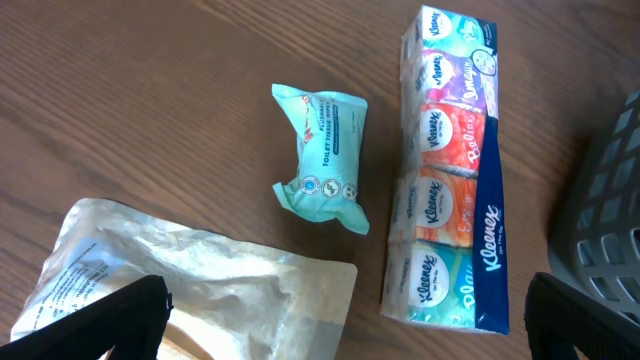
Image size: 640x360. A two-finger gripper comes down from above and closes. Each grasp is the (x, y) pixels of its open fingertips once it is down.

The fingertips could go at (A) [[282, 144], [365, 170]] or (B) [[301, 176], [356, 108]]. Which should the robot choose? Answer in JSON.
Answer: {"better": "A", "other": "finger_hits_object"}

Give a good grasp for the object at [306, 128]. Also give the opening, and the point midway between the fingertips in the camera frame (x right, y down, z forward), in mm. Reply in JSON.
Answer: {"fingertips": [[284, 152], [369, 160]], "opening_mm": 72, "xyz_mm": [4, -20, 273]}

